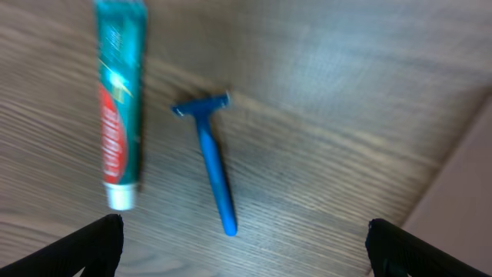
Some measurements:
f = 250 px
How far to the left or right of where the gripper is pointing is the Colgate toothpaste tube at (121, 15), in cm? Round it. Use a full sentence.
The TCP must translate sideways to align with the Colgate toothpaste tube at (121, 15), by 8 centimeters left.
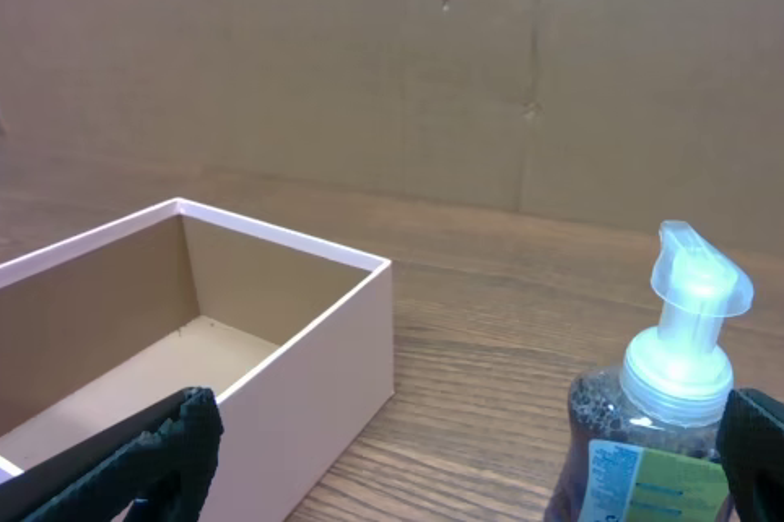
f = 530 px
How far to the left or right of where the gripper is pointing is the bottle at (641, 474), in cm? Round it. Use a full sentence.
The TCP must translate sideways to align with the bottle at (641, 474), by 7 centimeters right.
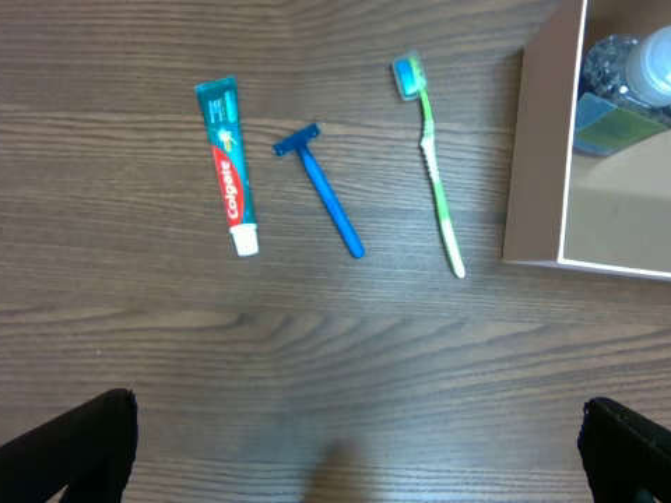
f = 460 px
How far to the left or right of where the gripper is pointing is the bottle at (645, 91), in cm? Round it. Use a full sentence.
The TCP must translate sideways to align with the bottle at (645, 91), by 17 centimeters right.
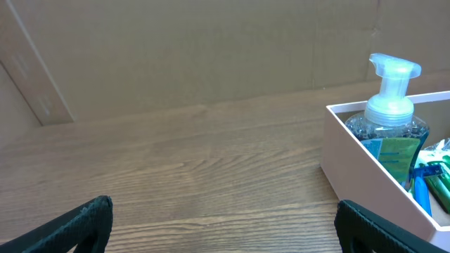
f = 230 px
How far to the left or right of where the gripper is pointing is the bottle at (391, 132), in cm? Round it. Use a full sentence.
The TCP must translate sideways to align with the bottle at (391, 132), by 17 centimeters right.
